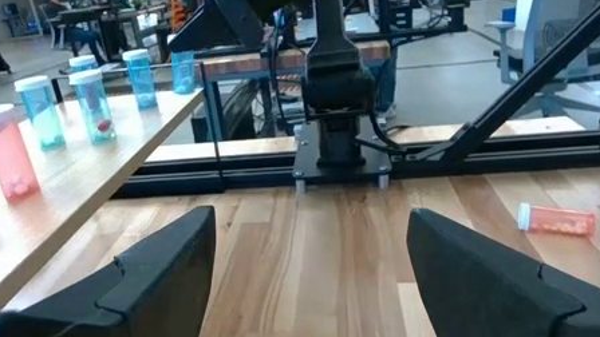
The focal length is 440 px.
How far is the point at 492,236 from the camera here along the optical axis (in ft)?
1.44

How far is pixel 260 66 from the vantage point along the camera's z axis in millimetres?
1531

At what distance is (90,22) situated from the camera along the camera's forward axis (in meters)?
4.15

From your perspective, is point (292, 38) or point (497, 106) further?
point (292, 38)

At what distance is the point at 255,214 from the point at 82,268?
0.20 metres

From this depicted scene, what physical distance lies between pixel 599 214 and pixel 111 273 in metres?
0.51

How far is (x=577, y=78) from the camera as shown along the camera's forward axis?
2582 millimetres

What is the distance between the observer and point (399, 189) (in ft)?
1.80

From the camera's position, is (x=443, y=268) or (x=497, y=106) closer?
(x=443, y=268)

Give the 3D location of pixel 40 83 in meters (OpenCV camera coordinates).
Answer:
(-0.225, -0.073, 0.362)

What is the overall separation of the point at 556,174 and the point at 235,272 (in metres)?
0.40

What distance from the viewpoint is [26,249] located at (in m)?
0.23

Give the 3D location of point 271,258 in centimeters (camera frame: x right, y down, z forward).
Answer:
(-3.0, 9.1, 44.3)

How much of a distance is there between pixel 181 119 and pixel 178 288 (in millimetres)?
386

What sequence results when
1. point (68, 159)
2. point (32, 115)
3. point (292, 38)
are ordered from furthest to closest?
1. point (292, 38)
2. point (32, 115)
3. point (68, 159)

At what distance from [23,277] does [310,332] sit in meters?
0.21

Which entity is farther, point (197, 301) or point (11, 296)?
point (11, 296)

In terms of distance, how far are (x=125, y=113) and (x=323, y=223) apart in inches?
9.83

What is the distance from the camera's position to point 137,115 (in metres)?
0.45

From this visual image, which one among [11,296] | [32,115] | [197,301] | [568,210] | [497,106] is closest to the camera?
[197,301]

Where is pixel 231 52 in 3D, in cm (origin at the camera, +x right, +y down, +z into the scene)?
(-26.6, -44.3, 163.7)

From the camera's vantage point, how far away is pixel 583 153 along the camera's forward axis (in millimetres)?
545

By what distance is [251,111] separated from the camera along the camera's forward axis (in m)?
2.40
